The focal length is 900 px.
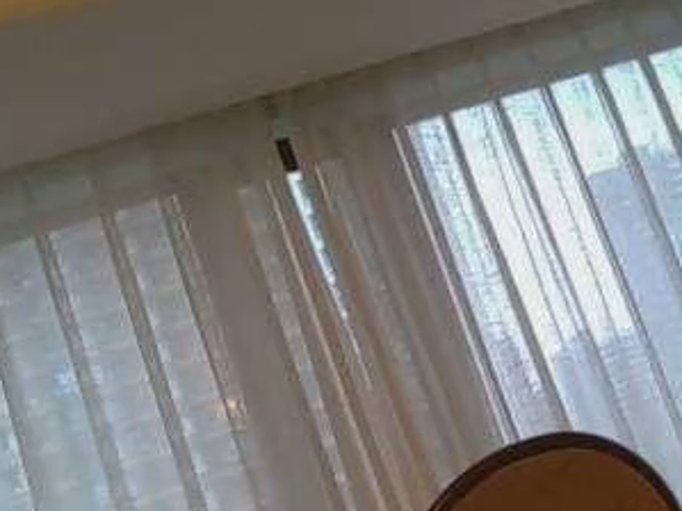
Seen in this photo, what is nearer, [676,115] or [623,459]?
[623,459]

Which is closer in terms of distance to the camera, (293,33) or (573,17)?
(293,33)

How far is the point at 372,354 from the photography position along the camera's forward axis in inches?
102.45

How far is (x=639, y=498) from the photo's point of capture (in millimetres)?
1844

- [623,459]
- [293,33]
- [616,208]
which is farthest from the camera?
[616,208]

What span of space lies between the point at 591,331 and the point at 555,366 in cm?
15.3

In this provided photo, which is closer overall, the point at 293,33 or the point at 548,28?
the point at 293,33

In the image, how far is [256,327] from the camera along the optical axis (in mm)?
2624

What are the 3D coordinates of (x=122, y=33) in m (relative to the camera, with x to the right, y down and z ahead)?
(-0.468, -0.477, 2.074)

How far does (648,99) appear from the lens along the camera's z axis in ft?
9.133

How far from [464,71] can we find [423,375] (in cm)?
96.4

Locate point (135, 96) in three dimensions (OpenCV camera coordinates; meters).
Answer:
(-0.501, -0.387, 2.348)

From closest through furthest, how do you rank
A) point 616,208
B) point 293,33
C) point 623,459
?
point 623,459 < point 293,33 < point 616,208

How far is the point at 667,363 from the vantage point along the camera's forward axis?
254.2 centimetres

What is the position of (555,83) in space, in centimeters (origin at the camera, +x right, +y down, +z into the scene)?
(67.6, -53.6, 281.5)

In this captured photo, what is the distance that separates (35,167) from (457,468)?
59.64 inches

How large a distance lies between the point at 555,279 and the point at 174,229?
113.7 centimetres

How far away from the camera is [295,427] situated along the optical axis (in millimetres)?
2534

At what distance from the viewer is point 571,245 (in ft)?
8.749

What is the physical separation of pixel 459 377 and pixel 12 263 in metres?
1.330

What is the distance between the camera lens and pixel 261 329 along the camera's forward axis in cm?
262.2

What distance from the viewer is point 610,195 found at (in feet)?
8.855

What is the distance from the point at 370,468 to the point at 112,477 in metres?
0.718
